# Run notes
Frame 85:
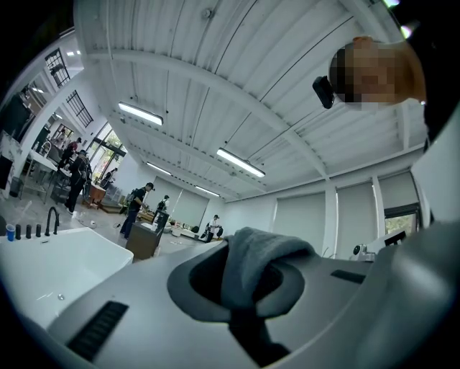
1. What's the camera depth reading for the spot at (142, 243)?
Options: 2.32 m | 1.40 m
1.40 m
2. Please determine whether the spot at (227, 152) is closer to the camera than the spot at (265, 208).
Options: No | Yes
Yes
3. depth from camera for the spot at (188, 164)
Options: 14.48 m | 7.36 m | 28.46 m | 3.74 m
3.74 m
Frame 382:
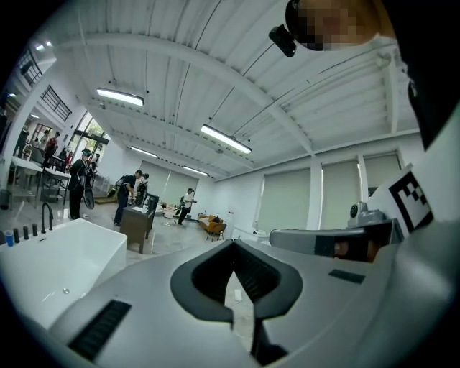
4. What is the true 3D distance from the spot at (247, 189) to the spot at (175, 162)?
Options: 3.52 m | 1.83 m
3.52 m
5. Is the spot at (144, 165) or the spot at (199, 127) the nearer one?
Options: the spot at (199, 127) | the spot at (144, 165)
the spot at (199, 127)
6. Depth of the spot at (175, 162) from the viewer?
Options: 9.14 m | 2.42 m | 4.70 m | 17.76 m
4.70 m
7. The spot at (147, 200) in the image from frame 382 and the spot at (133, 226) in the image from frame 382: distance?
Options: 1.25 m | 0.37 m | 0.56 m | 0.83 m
0.83 m
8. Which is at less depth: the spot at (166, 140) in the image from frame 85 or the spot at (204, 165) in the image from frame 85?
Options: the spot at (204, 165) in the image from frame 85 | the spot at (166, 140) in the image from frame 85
the spot at (166, 140) in the image from frame 85
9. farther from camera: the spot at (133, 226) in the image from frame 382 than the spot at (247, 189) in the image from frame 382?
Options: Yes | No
No
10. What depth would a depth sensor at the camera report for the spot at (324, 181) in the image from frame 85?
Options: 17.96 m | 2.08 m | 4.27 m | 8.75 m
2.08 m
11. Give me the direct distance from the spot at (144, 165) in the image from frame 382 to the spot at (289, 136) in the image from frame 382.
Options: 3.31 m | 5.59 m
5.59 m
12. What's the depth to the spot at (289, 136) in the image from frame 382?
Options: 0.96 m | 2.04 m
2.04 m
